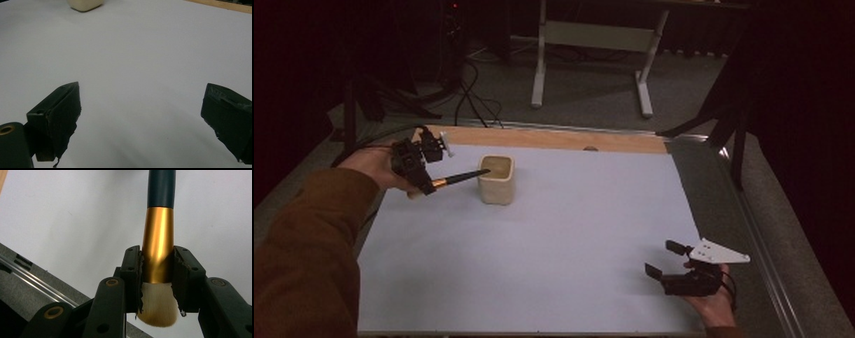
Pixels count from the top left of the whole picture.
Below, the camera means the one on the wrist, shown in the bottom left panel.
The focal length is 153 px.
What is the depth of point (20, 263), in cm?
100.7
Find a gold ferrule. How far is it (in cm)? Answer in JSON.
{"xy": [157, 246], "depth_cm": 9.7}
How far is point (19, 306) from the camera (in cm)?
109.4
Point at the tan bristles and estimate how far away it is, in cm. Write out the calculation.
Location: (158, 308)
Edge pixels: (157, 283), (157, 326)
Size in pixels = 326 - 283 = 43 px
Actual size ≈ 2.6 cm
Depth = focal length × actual size / size in pixels = 153 × 2.6 / 43 = 9.3 cm
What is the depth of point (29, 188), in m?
0.249
